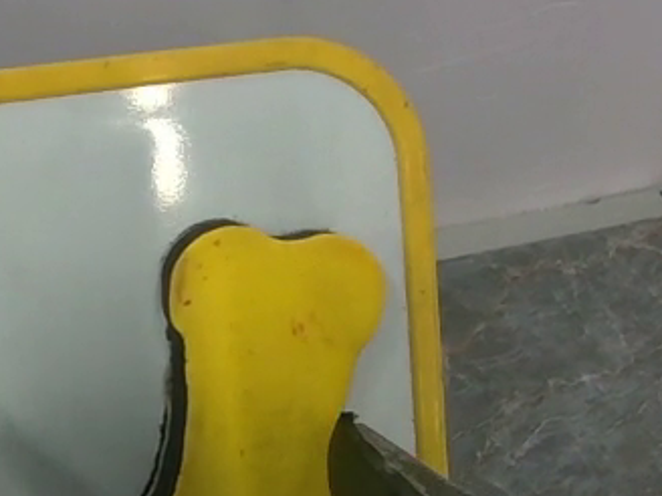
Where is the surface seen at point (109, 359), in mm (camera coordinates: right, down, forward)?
(-44, 22, 168)

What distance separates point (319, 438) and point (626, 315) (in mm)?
275

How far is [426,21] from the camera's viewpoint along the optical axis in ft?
1.073

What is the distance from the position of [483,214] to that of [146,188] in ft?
0.933

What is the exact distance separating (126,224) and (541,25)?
0.752 ft

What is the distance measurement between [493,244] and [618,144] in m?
0.070

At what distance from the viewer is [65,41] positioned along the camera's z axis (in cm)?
27.6

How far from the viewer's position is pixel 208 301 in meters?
0.153

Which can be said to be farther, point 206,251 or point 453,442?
point 453,442

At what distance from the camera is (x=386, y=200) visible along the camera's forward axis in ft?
0.599

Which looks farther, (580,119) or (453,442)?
(580,119)

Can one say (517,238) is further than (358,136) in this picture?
Yes

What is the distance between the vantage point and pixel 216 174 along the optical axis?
17.3 centimetres

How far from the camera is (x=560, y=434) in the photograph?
1.192 ft

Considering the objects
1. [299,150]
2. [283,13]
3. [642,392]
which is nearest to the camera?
[299,150]

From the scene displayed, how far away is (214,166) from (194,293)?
0.031 meters

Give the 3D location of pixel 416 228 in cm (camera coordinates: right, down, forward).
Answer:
(1.6, -0.3, 18.0)

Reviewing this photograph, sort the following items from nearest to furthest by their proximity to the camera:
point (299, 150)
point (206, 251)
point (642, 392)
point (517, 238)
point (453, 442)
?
1. point (206, 251)
2. point (299, 150)
3. point (453, 442)
4. point (642, 392)
5. point (517, 238)

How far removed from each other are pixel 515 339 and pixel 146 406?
9.61 inches

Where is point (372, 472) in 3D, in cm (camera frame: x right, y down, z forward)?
(0.5, 3.1, 12.1)

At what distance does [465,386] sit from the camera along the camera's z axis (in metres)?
0.370

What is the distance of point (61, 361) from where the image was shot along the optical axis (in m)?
0.164

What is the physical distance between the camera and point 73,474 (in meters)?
0.166
